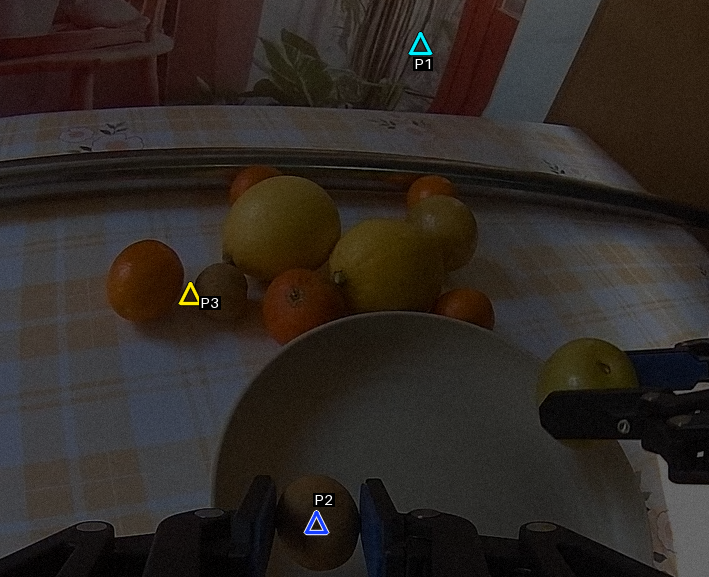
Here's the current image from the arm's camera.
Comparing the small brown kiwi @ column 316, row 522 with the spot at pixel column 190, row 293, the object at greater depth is the spot at pixel column 190, row 293.
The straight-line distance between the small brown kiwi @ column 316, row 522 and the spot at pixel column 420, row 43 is 74.5 centimetres.
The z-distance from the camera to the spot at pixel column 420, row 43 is 73.3 centimetres.
